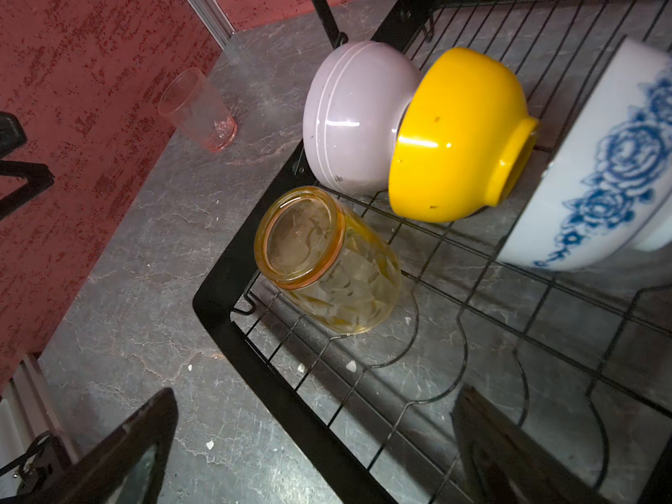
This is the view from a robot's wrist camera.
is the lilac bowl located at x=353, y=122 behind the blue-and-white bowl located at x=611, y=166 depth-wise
yes

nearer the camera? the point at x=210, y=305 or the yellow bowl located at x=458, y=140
the yellow bowl located at x=458, y=140

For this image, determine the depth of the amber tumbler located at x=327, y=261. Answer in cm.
approx. 15.8 centimeters

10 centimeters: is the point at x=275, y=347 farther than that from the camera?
yes

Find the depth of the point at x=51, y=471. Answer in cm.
approx. 31.5 centimeters

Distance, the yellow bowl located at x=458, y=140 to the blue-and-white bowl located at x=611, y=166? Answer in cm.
approx. 6.4 centimeters

